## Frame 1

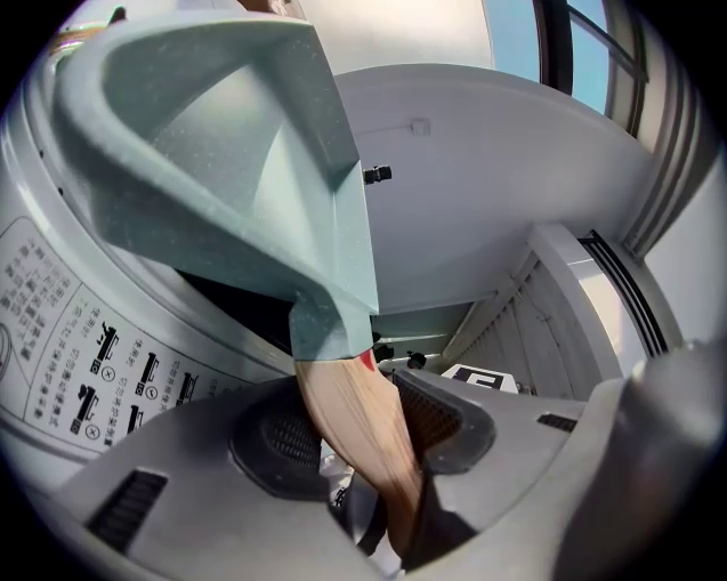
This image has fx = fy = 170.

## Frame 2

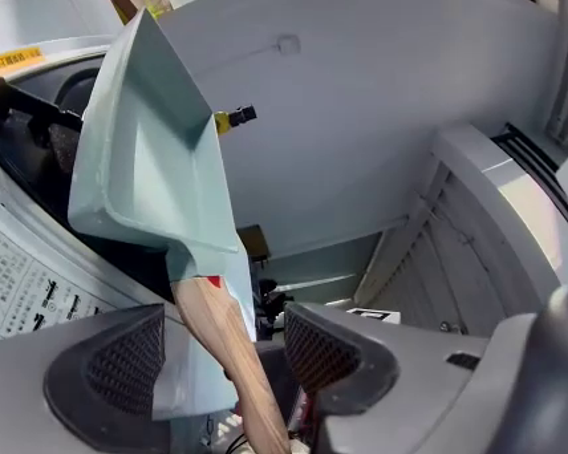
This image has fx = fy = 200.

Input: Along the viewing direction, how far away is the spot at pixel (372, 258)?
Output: 3.65m
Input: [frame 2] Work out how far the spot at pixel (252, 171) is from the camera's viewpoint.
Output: 1.43m
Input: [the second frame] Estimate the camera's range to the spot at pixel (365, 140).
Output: 1.44m
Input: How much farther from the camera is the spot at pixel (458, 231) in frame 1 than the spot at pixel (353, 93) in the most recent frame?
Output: 0.22m
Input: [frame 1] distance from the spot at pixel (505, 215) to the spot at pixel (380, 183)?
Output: 1.13m
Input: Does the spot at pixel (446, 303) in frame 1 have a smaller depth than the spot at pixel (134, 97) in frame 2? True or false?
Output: False
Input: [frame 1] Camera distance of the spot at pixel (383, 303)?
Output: 2.20m
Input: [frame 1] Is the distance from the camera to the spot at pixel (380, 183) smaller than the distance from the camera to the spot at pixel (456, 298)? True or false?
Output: True
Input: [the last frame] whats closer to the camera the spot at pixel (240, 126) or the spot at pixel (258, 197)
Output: The spot at pixel (240, 126)
